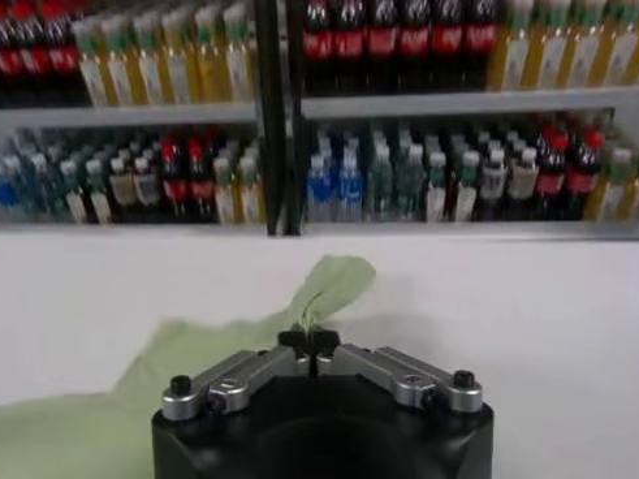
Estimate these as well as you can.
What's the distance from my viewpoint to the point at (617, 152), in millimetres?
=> 1045 millimetres
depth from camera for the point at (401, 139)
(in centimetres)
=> 114.2 centimetres
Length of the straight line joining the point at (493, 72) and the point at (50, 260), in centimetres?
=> 98.0 centimetres
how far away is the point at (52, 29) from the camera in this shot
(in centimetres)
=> 97.9 centimetres
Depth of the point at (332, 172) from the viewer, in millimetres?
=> 1130 millimetres
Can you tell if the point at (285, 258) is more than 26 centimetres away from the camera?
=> yes
